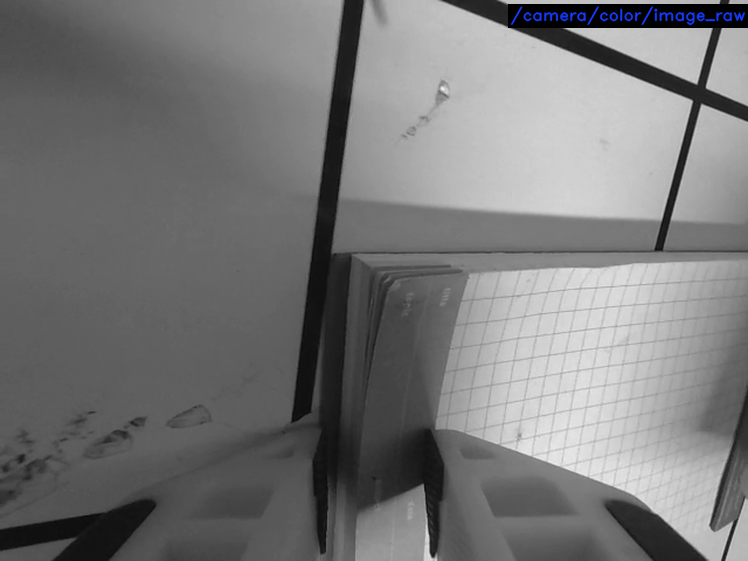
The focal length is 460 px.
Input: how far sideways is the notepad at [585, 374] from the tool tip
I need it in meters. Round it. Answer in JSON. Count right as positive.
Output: {"right_m": 0.05}
